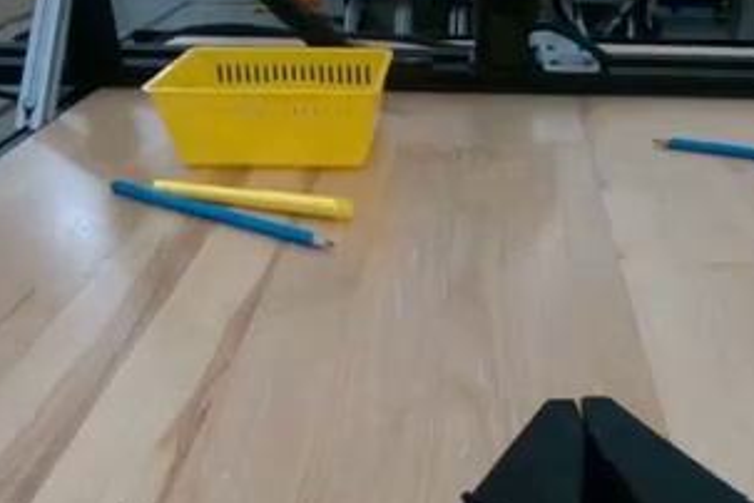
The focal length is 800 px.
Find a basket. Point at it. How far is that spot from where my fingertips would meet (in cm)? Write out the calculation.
Where the fingertips would meet: at (575, 426), depth ≈ 10.9 cm
Basket: at (262, 105), depth ≈ 51.7 cm
Ahead = object depth - fingertip depth = 51.7 - 10.9 = 40.8 cm
Right of the fingertips ≈ -16.3 cm
Down from the fingertips ≈ -13.8 cm
Straight-line distance = √(ahead² + right² + down²) = √(40.8² + (-16.3)² + (-13.8)²) = 46.1 cm
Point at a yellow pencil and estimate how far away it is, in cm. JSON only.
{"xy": [319, 205], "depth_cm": 47.9}
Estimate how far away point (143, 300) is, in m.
0.398
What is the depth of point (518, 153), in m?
0.589
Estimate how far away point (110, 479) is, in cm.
29.1
